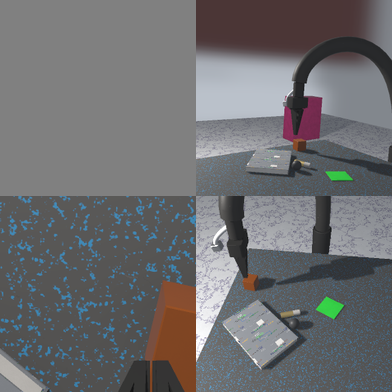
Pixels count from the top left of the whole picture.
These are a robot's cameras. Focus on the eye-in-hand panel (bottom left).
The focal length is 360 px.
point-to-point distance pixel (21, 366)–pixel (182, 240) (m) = 0.11
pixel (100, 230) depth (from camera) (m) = 0.18
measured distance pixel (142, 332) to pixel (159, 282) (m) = 0.03
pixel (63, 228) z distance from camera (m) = 0.19
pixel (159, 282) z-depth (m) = 0.19
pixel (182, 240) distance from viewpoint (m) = 0.18
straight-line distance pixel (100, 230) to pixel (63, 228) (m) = 0.02
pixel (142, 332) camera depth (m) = 0.20
